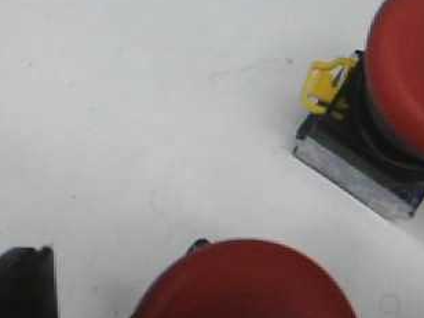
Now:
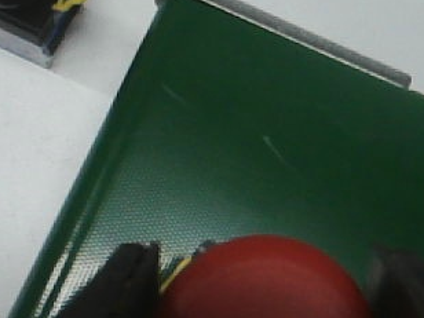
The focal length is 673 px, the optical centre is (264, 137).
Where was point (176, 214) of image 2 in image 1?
out of view
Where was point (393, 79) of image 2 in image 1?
out of view
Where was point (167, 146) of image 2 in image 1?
out of view
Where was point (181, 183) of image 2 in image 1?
out of view
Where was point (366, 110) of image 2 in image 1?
out of view
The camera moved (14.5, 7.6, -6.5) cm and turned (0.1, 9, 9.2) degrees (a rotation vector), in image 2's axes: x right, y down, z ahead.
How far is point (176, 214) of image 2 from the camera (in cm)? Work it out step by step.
In image 1: out of view, so can't triangulate
Depth: about 18.3 cm
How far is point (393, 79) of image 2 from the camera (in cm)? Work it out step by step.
In image 1: out of view, so can't triangulate
Depth: about 20.4 cm
